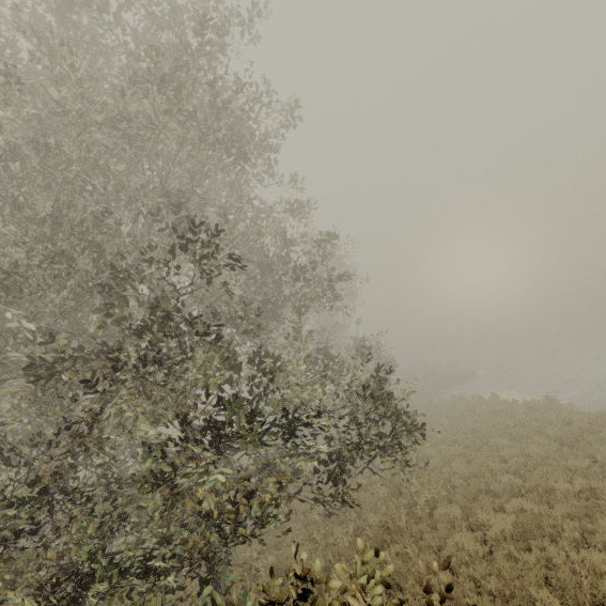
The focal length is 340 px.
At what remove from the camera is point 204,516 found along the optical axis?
17.1ft

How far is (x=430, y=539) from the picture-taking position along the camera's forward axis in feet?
29.0

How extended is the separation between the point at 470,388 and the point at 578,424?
20453 millimetres

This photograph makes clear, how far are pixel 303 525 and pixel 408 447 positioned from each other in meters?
5.80

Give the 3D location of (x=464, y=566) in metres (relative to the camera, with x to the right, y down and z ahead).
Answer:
(3.46, 5.67, 7.30)

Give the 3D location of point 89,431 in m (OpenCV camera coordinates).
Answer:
(-2.91, 1.75, 4.64)

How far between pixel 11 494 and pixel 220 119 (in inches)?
304

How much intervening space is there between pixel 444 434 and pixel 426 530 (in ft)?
30.4

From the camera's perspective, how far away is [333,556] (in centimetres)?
895

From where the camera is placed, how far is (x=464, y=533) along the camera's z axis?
26.5ft

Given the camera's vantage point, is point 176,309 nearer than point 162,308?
No

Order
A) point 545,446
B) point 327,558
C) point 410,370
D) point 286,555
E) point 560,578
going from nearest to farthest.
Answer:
1. point 560,578
2. point 327,558
3. point 286,555
4. point 545,446
5. point 410,370

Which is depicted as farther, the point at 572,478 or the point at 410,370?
the point at 410,370

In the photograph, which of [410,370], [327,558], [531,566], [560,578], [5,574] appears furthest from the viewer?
[410,370]

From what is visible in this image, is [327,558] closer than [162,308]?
No

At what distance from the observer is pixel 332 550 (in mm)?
9102

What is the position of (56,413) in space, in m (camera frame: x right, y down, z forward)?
(-3.92, 1.75, 5.41)

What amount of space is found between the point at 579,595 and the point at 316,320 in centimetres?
2271

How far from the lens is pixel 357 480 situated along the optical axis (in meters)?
14.4

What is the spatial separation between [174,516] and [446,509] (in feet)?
24.9

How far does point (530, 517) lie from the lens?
307 inches

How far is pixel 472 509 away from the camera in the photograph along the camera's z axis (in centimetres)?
977
